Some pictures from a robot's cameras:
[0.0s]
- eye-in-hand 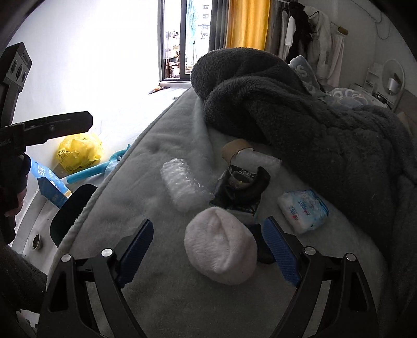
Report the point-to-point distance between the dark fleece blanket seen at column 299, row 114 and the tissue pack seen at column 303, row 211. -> 14.8 cm
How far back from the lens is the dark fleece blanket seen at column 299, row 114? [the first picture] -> 20.8 cm
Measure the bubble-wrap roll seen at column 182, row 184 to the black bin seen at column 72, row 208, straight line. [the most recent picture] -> 44.7 cm
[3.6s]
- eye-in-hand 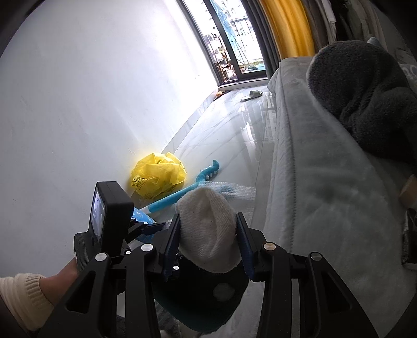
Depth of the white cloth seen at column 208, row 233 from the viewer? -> 9.9 cm
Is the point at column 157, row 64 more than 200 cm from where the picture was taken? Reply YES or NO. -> NO
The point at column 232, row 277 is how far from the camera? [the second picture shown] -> 47.6 cm
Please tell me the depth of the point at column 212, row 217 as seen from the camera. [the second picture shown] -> 10.6 cm
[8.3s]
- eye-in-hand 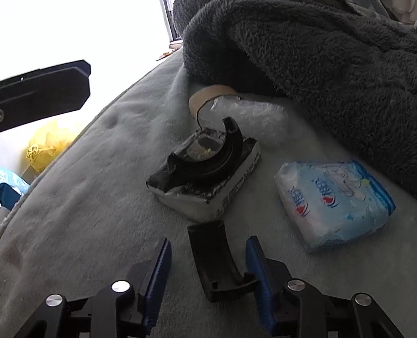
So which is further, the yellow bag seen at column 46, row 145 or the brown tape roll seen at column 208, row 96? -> the yellow bag
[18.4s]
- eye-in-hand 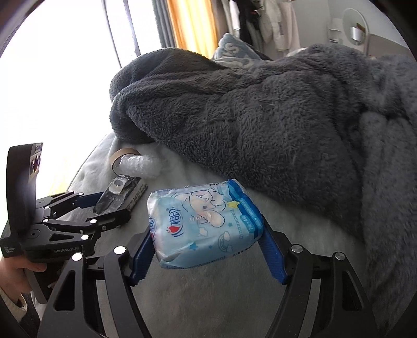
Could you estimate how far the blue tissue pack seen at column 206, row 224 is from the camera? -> 9.3 cm
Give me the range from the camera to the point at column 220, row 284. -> 11.1 cm
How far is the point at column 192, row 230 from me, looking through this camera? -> 9.0 cm
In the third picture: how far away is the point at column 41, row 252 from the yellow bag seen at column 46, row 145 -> 101.5 cm
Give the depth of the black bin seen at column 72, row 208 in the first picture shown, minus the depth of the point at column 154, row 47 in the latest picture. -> -119.8 cm
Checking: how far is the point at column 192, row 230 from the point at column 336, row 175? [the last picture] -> 13.1 cm
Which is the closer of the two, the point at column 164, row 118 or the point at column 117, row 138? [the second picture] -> the point at column 117, row 138
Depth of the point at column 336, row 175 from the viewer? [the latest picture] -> 11.1 cm
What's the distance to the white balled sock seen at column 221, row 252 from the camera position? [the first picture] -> 10.1 cm
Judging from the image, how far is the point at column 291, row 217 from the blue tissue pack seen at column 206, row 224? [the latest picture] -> 10.7 cm
